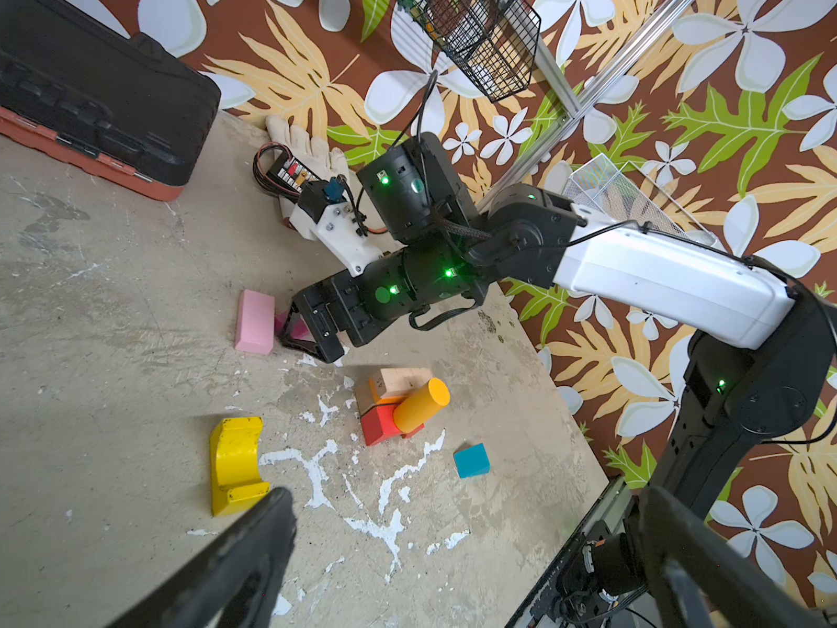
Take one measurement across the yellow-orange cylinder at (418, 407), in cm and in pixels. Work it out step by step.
Real span ≈ 6.6 cm
Opposite edges: (396, 425), (446, 386)
Apparent span = √((446 − 396)² + (425 − 386)²) = 63 px
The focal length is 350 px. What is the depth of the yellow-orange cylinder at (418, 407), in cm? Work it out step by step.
Distance = focal length × real span ÷ apparent span = 350 × 6.6 ÷ 63 = 36.7 cm
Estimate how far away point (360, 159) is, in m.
0.726
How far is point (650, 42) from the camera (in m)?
0.802
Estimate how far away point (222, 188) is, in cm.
42.4
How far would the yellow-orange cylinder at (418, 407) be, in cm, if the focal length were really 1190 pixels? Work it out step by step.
Distance = focal length × real span ÷ apparent span = 1190 × 6.6 ÷ 63 = 124.7 cm
